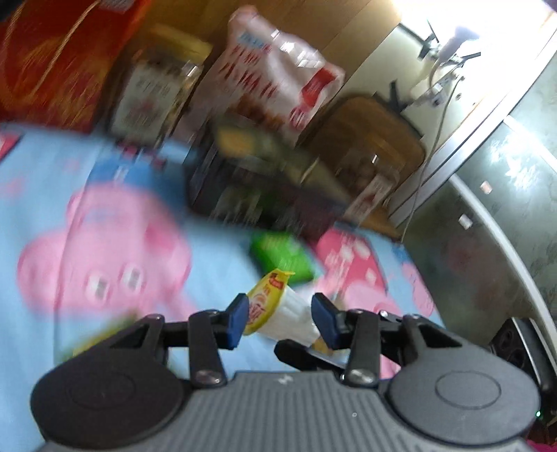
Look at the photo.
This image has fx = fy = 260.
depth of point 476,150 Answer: Roughly 55.8 centimeters
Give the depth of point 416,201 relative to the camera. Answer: Roughly 69.7 centimeters
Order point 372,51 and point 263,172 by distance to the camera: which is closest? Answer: Point 263,172
